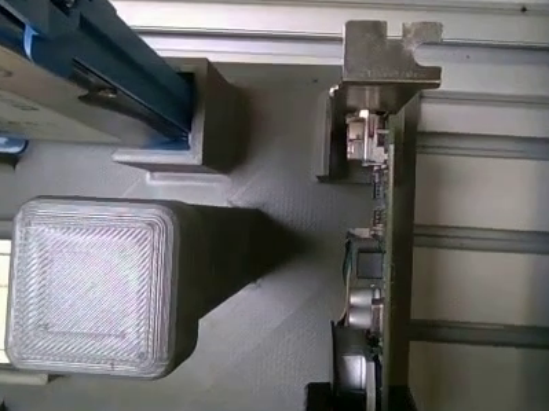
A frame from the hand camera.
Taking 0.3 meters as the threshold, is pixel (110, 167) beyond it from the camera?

No.

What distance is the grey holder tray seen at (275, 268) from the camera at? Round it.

~0.22 meters.

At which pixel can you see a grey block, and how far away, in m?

(97, 287), 0.09 meters

